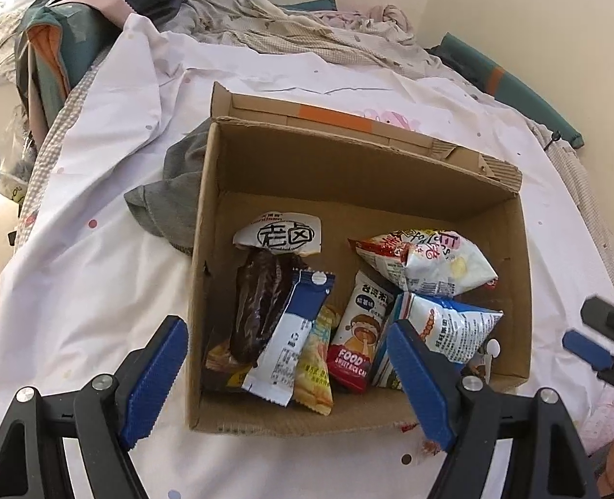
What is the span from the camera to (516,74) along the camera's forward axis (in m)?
0.93

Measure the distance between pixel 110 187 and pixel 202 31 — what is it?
2.750 feet

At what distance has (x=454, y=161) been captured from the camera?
0.34 m

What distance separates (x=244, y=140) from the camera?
18.4cm

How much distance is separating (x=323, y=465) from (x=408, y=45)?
4.056 feet

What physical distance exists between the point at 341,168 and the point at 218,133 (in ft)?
0.31

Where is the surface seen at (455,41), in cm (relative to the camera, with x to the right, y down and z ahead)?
(77.7, -104.0, 110.7)

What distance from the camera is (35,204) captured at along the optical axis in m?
0.24

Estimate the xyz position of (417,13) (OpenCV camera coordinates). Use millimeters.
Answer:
(694, -1393, 1288)

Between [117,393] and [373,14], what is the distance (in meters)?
1.62

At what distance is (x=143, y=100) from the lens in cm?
34.3

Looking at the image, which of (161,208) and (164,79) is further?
(164,79)

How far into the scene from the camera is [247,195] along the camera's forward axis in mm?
263

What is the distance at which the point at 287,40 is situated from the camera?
71.3 cm

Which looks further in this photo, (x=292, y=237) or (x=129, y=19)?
(x=129, y=19)

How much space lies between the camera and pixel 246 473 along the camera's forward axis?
0.574 ft

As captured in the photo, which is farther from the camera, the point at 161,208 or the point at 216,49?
the point at 216,49

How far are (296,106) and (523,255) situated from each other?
0.979 ft

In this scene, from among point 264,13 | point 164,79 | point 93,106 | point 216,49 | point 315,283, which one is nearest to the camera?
point 315,283

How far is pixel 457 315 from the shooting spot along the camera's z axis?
0.663ft

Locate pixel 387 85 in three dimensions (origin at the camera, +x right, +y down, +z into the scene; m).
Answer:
(0.221, -0.431, 0.689)

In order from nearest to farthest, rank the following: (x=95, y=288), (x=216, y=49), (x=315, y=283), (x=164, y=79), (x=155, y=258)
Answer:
(x=315, y=283) → (x=95, y=288) → (x=155, y=258) → (x=164, y=79) → (x=216, y=49)

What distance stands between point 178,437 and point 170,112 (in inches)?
16.19
